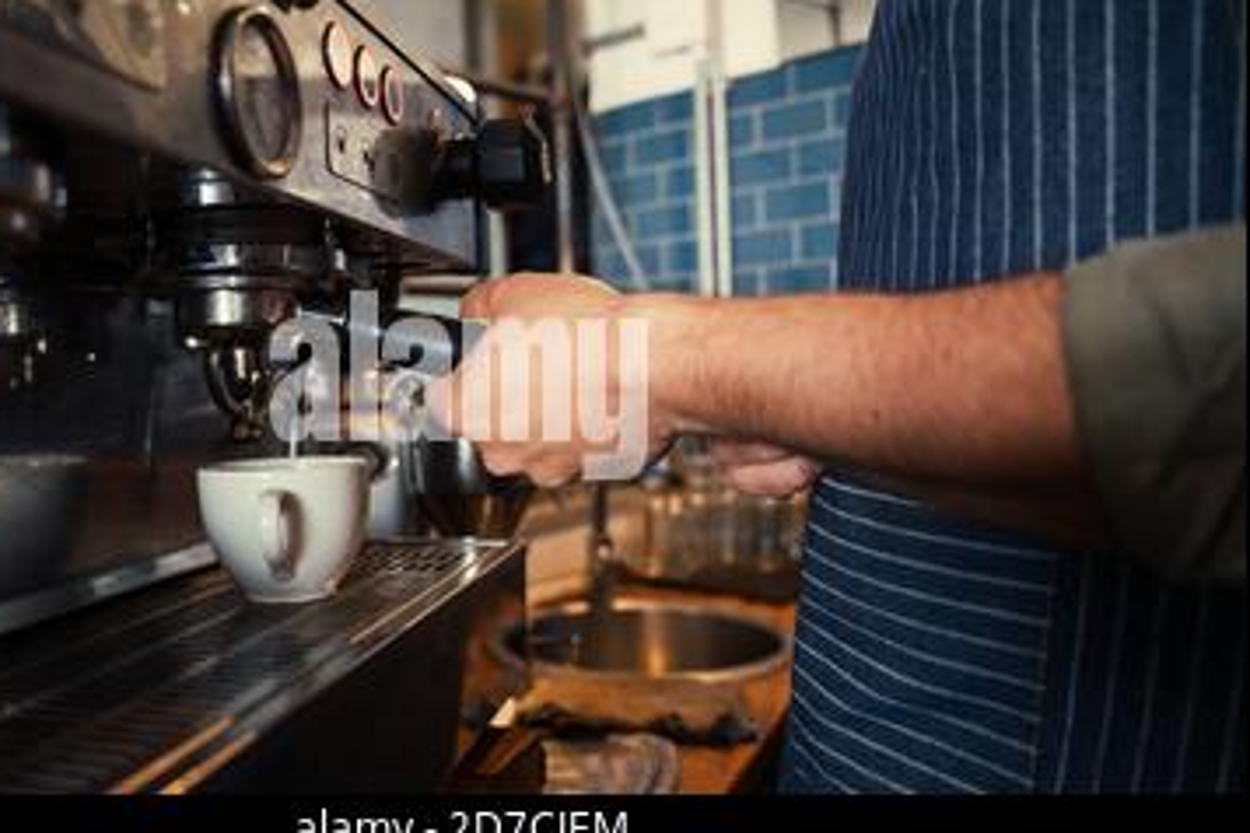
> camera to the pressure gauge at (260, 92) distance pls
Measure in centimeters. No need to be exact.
Roughly 56 cm
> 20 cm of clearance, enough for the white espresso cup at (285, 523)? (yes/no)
Yes
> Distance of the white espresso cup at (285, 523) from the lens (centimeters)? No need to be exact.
Roughly 74 cm
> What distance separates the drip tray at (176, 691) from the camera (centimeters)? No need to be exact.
Roughly 62 cm
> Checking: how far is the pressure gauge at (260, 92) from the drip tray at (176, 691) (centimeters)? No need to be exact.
Roughly 28 cm
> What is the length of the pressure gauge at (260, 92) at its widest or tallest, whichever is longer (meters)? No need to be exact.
Roughly 0.07 m
